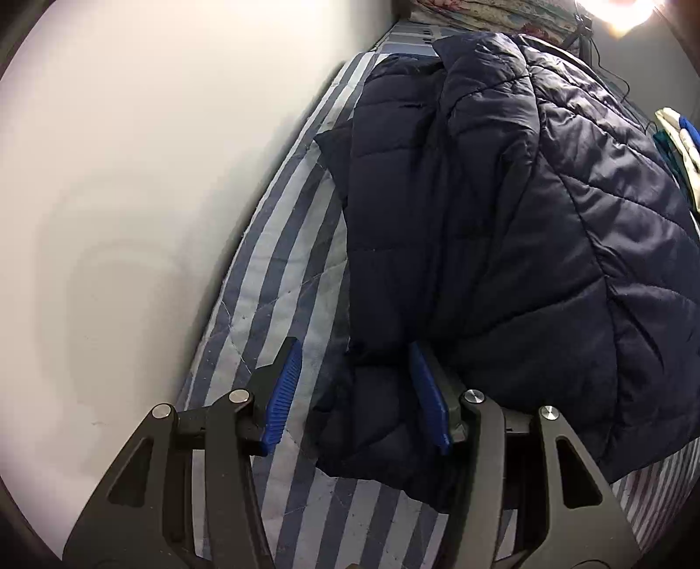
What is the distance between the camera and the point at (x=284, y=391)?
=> 8.8 cm
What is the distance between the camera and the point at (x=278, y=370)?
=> 9.2 cm
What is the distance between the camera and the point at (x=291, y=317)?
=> 15.2 cm
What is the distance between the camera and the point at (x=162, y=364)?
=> 14.1 cm
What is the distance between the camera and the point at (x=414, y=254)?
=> 11.8 cm
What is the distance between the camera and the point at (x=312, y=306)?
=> 15.4 cm
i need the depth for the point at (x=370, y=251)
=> 12.6 cm
